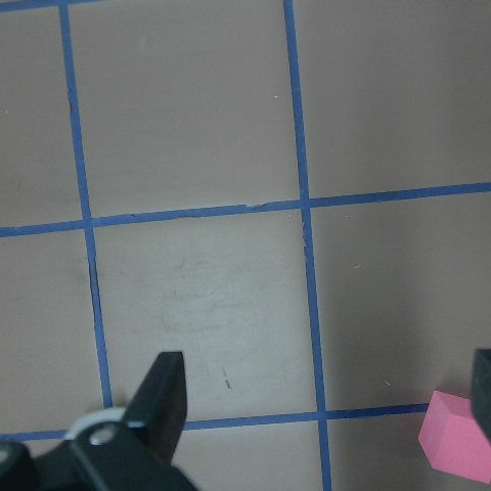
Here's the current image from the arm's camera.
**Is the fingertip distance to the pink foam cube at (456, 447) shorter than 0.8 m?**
Yes.

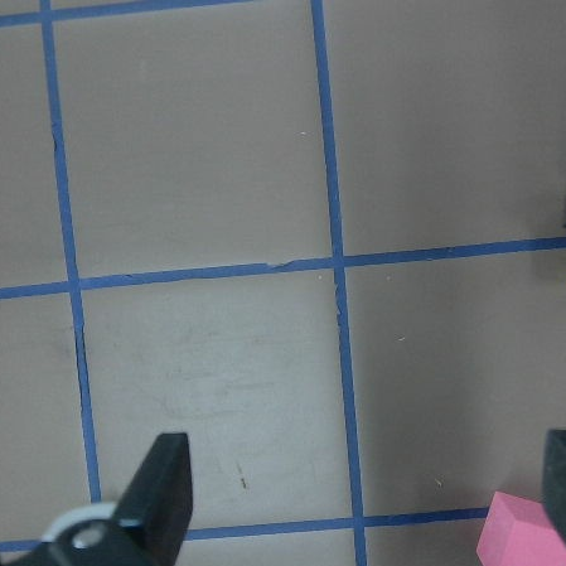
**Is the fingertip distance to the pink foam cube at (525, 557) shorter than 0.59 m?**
Yes.

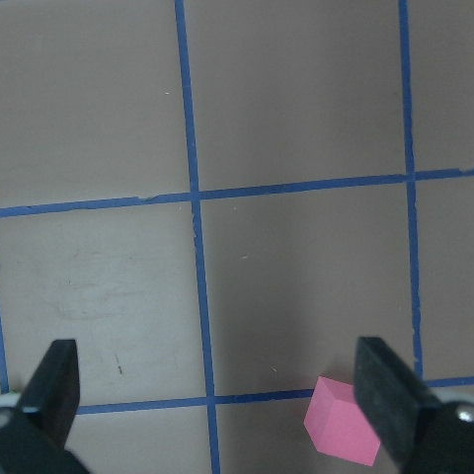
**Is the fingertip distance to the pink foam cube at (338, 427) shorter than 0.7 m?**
Yes.

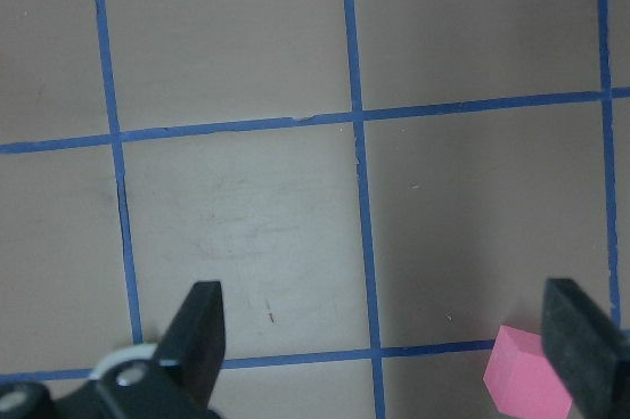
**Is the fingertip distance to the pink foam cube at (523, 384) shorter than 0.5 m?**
Yes.

